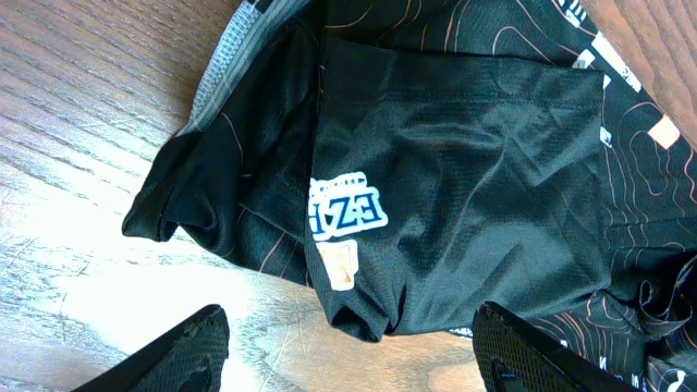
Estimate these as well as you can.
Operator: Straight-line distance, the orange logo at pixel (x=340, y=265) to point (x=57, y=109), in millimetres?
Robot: 112 millimetres
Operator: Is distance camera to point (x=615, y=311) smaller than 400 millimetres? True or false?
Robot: true
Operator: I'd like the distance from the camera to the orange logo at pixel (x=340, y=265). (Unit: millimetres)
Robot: 133 millimetres
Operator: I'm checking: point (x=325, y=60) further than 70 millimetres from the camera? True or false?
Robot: true
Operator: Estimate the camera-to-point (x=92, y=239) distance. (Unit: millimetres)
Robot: 135 millimetres
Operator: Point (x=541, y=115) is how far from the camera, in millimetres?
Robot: 168 millimetres
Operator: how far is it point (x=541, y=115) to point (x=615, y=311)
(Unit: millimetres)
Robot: 179 millimetres
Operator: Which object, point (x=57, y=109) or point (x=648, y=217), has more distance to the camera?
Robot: point (x=648, y=217)
